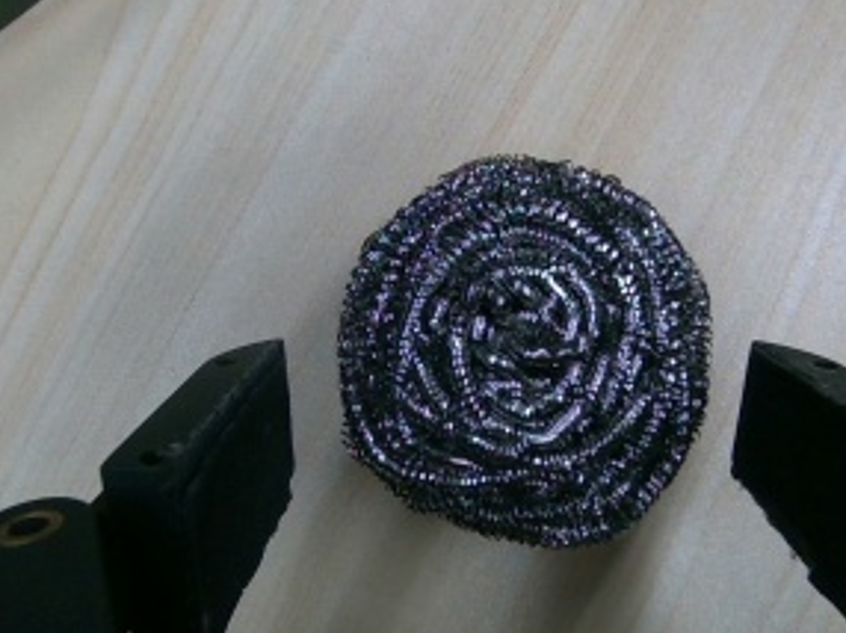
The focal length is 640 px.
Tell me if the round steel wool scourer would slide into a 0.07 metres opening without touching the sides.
yes
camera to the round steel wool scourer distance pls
0.087 metres
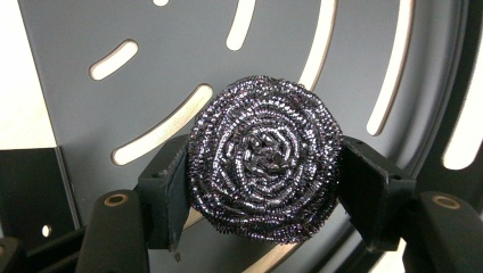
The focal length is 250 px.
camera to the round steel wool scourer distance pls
0.083 metres
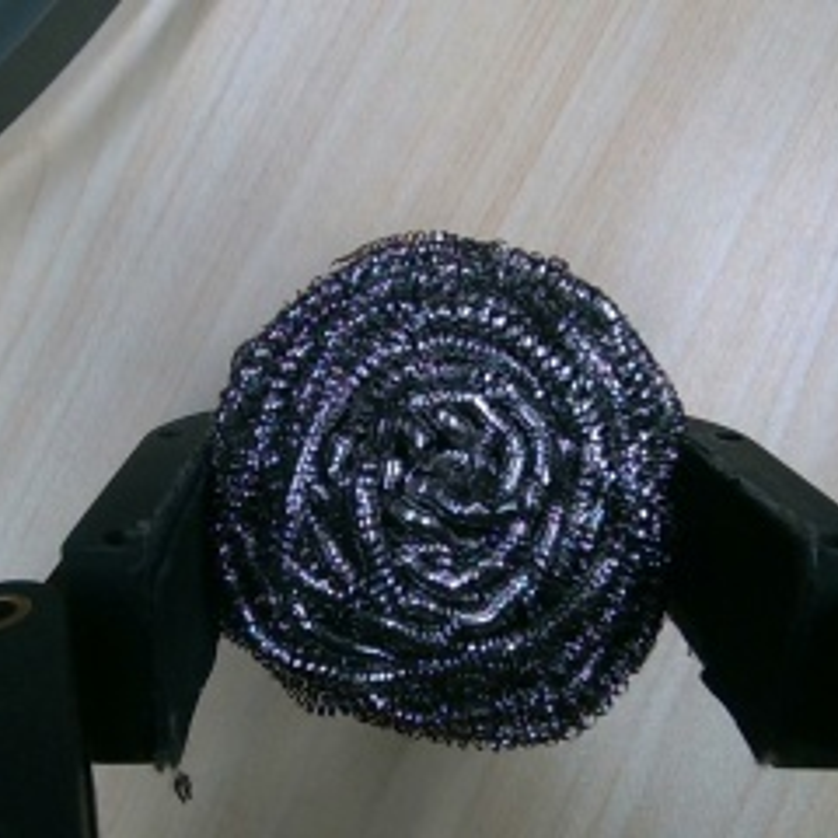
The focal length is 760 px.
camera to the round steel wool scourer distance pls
0.085 metres
